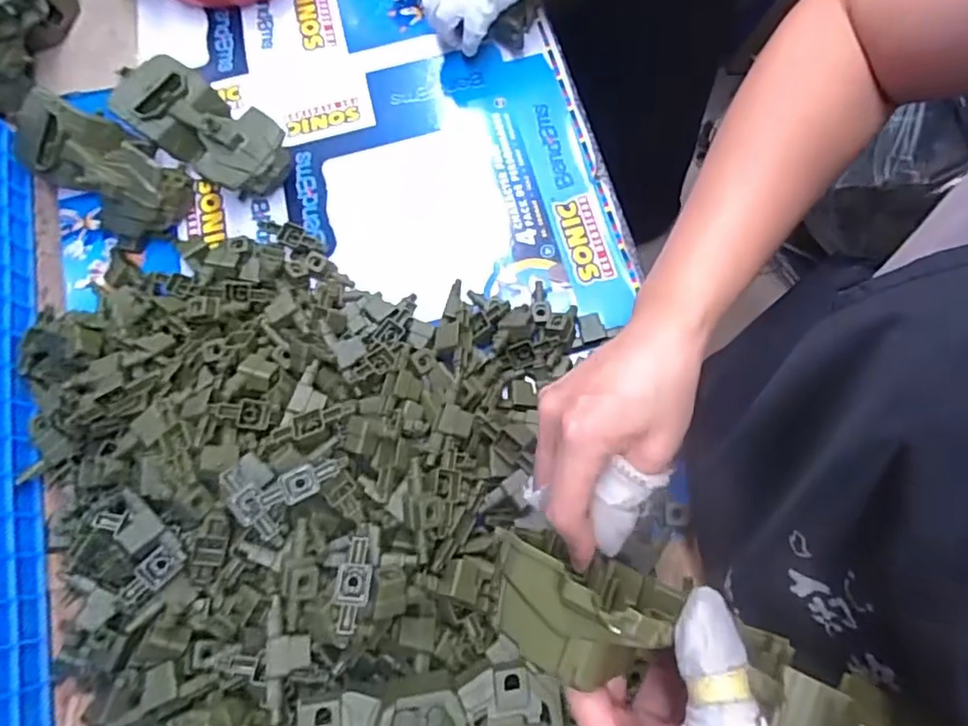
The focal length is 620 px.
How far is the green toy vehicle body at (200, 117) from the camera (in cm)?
58.6
